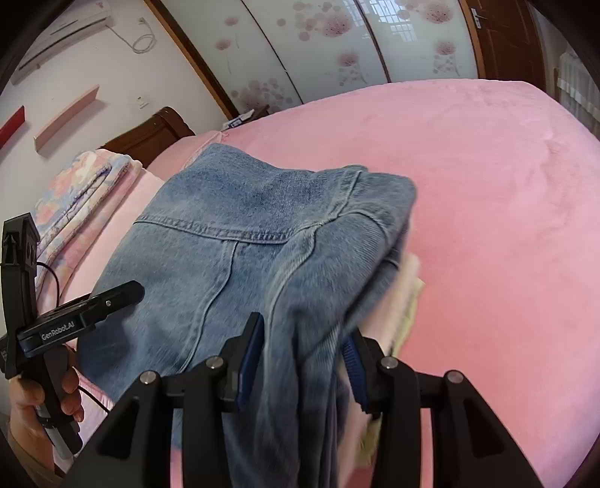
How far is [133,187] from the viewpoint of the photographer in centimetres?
60.4

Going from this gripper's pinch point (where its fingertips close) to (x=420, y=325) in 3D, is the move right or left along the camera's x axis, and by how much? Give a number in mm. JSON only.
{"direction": "right", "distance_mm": 141}

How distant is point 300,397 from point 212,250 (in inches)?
4.54

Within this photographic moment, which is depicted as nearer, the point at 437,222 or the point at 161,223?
the point at 161,223

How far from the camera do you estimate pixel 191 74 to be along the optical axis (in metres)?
1.397

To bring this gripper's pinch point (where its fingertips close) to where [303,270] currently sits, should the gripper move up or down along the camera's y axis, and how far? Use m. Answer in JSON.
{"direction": "up", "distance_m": 0.031}

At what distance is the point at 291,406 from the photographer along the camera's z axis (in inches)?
3.22

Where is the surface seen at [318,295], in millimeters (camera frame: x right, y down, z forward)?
(7, 16, 96)

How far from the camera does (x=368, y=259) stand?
0.349ft

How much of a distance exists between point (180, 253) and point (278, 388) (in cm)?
12.7

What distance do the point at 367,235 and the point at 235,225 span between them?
3.82 inches

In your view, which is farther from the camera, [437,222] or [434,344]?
[437,222]

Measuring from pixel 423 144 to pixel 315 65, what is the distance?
4.894 feet

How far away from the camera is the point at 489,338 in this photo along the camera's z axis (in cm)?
18.5

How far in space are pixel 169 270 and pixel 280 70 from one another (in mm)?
1965

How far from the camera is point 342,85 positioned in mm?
1386

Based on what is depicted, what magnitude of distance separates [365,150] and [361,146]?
0.102 ft

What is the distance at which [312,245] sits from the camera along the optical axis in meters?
0.112

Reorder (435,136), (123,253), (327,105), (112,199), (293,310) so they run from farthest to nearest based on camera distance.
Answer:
(327,105), (112,199), (435,136), (123,253), (293,310)

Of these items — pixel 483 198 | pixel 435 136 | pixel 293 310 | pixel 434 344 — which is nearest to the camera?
pixel 293 310

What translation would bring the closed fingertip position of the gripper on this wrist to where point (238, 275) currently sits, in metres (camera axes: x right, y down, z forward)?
(-0.042, -0.025, 0.017)

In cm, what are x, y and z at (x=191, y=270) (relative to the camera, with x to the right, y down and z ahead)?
(-8.1, 0.9, 15.4)

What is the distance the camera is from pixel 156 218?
16.9cm

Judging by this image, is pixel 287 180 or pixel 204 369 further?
pixel 287 180

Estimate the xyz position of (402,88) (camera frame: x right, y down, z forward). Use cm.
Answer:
(42.6, -70.8, 69.7)

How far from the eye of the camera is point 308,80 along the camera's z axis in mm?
1422

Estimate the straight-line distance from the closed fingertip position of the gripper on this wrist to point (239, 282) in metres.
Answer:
0.047
